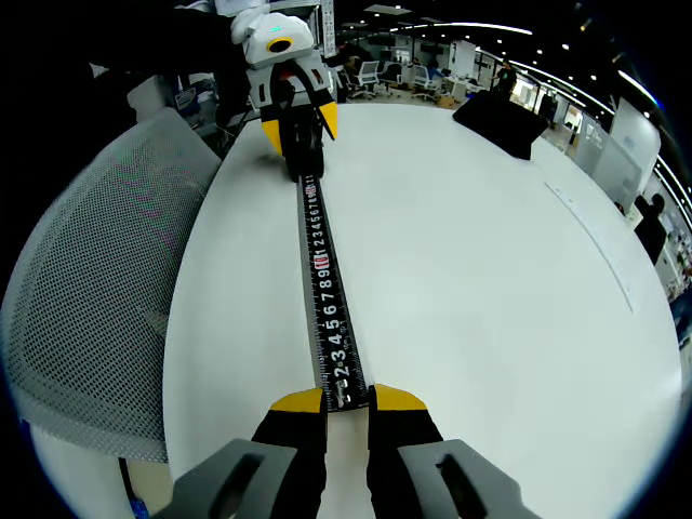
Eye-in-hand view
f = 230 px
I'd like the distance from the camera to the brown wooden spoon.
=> No brown wooden spoon in view, so I can't say.
